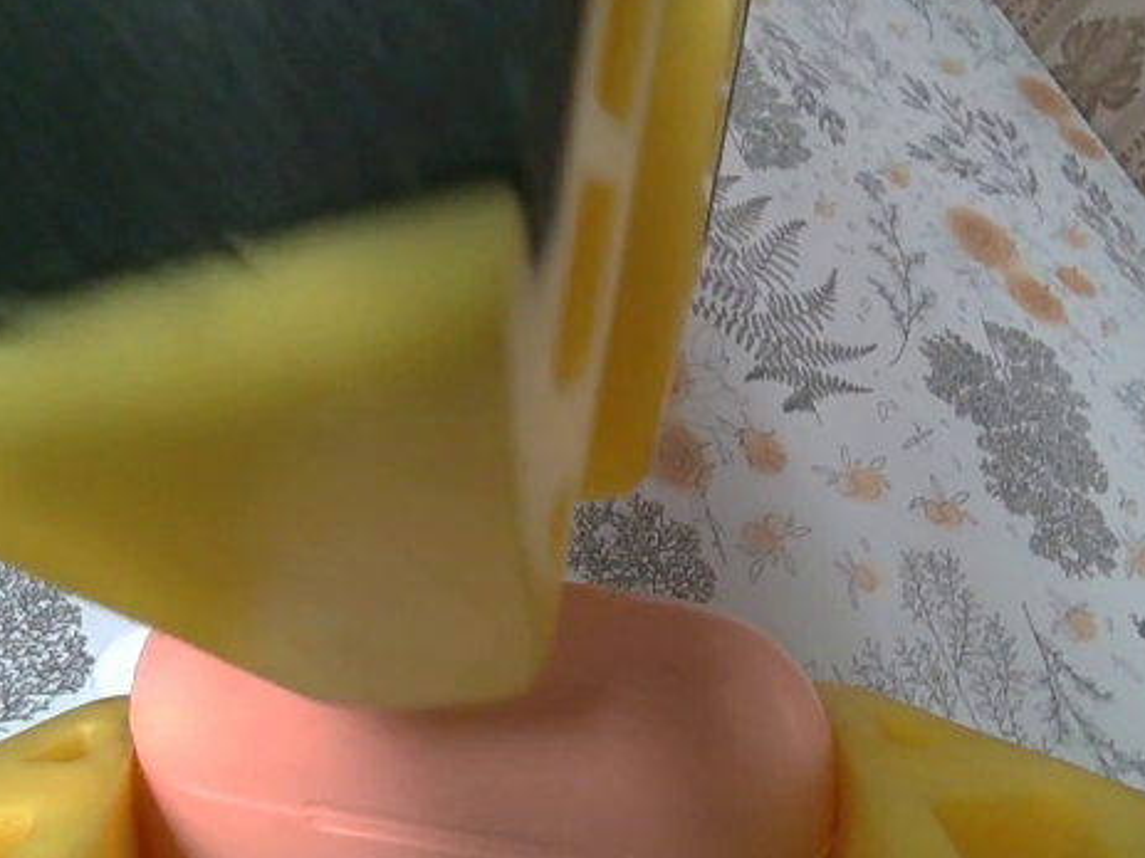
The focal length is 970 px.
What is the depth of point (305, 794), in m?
0.072
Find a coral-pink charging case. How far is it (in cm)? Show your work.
Pixel: (621, 822)
Endpoints: (144, 781), (832, 781)
Apparent size = 832 - 144 = 688 px
Real size ~ 5.3 cm
Distance from the camera = focal length * real size / apparent size = 970 * 5.3 / 688 = 7.5 cm
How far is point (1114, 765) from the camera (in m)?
0.332
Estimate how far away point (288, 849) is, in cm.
7.2
